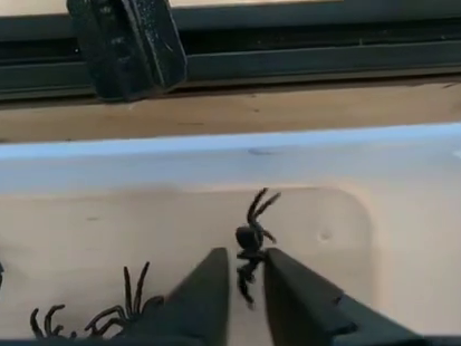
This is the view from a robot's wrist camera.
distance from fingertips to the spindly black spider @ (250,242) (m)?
0.007 metres
